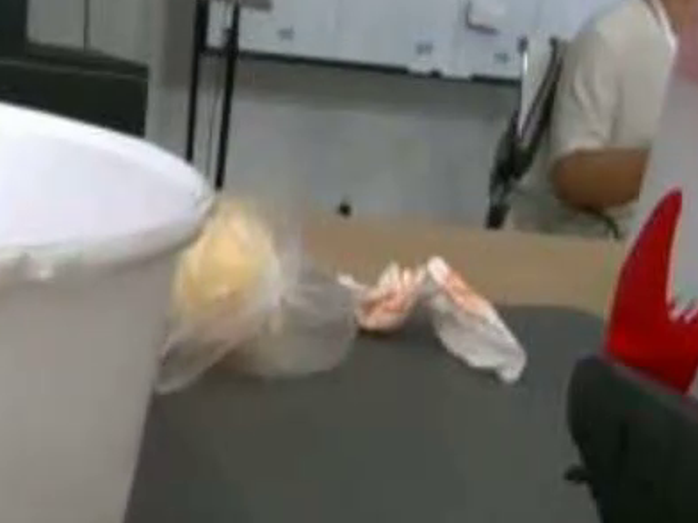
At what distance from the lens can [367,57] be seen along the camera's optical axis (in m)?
3.12

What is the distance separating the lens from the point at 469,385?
0.48 m

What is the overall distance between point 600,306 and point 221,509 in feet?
1.57

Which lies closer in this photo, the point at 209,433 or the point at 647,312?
the point at 209,433

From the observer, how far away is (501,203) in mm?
2516

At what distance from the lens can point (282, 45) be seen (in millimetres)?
2985

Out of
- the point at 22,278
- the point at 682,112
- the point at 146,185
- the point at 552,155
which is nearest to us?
the point at 22,278

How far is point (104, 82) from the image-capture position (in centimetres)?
64.4

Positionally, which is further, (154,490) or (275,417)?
(275,417)

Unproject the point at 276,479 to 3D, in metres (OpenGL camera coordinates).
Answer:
(-0.028, -0.064, -0.335)

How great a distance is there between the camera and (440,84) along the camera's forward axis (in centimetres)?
339.2

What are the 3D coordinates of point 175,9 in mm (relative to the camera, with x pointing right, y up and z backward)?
(-577, 622, -2882)

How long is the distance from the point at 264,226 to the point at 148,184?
175mm

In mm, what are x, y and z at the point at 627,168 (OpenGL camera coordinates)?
(602, 148, -2128)

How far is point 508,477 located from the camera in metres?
0.39

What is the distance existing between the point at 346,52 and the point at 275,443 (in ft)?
9.15

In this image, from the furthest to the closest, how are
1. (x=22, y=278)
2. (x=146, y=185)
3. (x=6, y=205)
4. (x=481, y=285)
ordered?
(x=481, y=285)
(x=6, y=205)
(x=146, y=185)
(x=22, y=278)

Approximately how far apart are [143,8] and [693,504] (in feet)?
9.62

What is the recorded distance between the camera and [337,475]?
1.142ft

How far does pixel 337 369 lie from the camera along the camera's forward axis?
17.98 inches

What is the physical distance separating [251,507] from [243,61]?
2924 mm

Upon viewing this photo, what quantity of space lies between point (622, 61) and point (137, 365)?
222.5cm

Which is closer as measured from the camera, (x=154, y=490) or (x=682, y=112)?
(x=154, y=490)
